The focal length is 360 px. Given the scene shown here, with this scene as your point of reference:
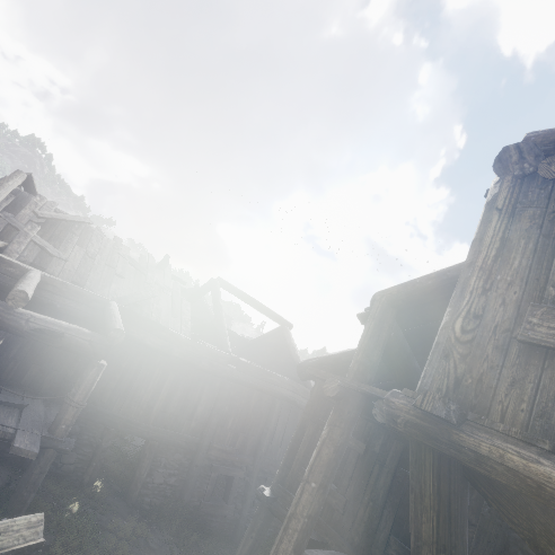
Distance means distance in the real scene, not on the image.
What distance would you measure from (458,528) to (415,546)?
0.43 m

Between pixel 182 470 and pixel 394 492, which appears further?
pixel 182 470

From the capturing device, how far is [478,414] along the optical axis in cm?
284

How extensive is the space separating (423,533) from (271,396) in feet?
37.1

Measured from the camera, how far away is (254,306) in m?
19.0

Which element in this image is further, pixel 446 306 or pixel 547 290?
pixel 446 306

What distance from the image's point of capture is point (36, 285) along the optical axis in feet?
32.0

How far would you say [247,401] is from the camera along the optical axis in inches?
533

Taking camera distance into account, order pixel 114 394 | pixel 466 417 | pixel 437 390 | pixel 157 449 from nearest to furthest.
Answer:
pixel 466 417 < pixel 437 390 < pixel 114 394 < pixel 157 449

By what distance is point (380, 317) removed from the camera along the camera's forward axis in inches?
250

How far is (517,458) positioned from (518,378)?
0.58 meters

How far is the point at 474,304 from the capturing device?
3211 millimetres

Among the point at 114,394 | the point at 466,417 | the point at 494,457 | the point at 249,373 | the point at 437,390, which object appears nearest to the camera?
the point at 494,457

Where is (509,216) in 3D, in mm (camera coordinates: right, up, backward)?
(2134, 578, -3441)

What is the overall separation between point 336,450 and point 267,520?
4.32 m

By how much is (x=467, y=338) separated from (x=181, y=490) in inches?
470

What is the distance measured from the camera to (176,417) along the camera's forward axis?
11992mm

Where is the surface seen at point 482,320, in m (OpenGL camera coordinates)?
(1.70, -0.35, -3.15)

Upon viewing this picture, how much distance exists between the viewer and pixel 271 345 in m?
19.9

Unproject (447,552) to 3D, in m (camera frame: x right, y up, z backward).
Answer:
(1.36, -2.21, -3.13)

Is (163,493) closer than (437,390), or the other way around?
(437,390)

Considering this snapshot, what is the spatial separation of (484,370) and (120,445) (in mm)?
14912

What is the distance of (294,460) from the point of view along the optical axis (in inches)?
355
